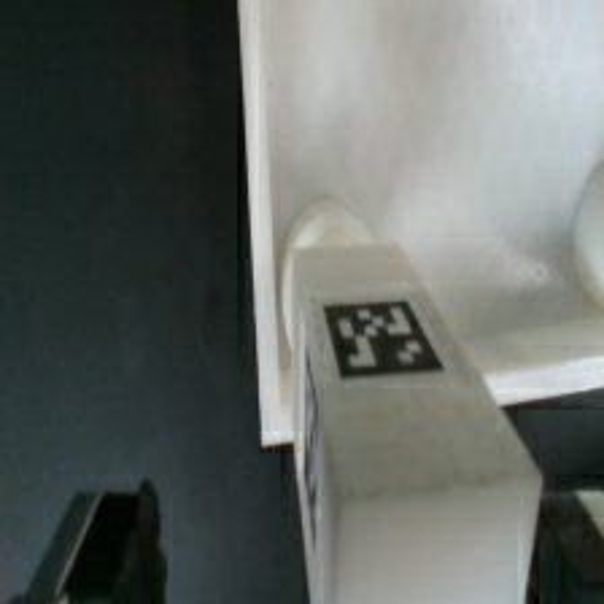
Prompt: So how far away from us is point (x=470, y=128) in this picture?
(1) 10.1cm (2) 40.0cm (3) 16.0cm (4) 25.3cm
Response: 3

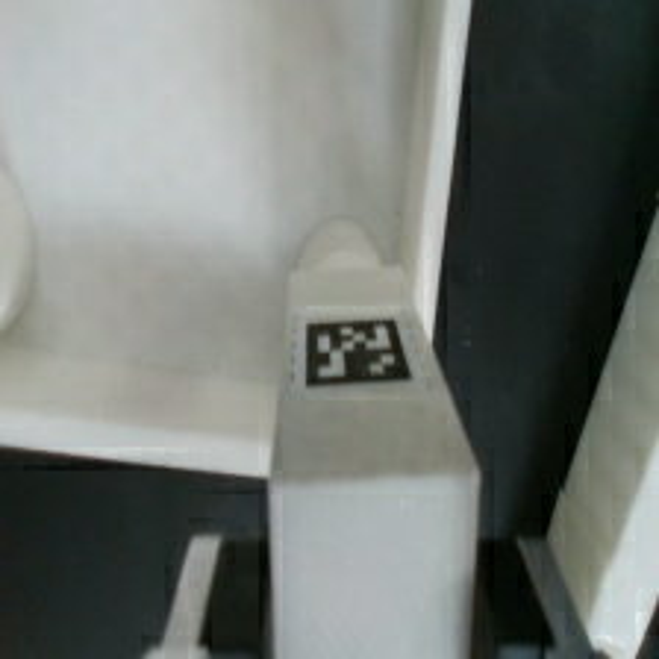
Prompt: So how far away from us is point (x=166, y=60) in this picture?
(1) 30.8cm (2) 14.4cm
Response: 2

